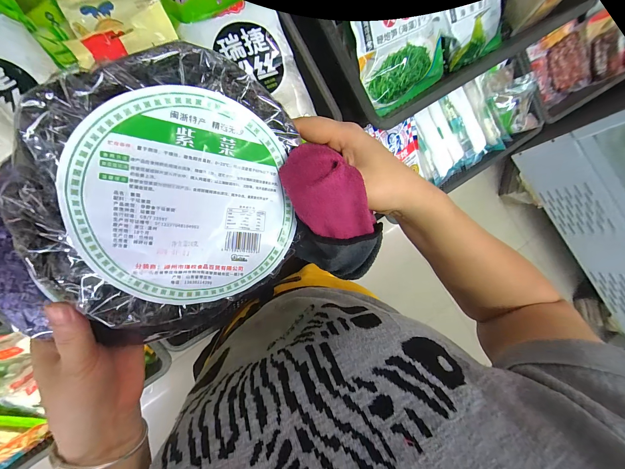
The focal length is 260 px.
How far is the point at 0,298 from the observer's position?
172mm

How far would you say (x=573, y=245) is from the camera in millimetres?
1379

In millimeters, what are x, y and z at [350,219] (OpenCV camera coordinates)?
(30, -12, 209)

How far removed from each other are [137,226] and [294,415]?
0.165 m

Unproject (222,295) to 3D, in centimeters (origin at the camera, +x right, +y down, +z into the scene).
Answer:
(-6.9, 4.7, 20.3)

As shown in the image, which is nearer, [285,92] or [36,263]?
[36,263]

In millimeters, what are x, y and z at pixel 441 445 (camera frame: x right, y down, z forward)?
(73, 119, 149)

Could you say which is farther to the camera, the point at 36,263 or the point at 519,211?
the point at 519,211

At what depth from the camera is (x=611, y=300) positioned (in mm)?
1360

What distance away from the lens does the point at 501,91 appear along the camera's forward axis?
2.469ft

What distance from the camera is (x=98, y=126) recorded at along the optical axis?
0.475ft

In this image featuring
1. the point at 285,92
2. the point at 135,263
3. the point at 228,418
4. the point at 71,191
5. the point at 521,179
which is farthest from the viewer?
the point at 521,179

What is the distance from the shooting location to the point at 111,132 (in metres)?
0.149

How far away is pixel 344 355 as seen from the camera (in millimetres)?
204

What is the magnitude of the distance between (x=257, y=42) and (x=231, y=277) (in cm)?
32.2

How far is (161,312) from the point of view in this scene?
18.4 centimetres

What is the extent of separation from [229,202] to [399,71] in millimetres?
421

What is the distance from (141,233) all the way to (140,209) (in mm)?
15

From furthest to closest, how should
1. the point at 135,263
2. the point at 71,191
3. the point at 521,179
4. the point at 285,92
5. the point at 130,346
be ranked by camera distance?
the point at 521,179 > the point at 285,92 > the point at 130,346 > the point at 135,263 > the point at 71,191

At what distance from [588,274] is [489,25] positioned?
1.551 metres

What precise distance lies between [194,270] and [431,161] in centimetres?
73.2

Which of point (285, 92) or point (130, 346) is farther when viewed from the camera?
point (285, 92)

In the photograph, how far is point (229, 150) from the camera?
179mm
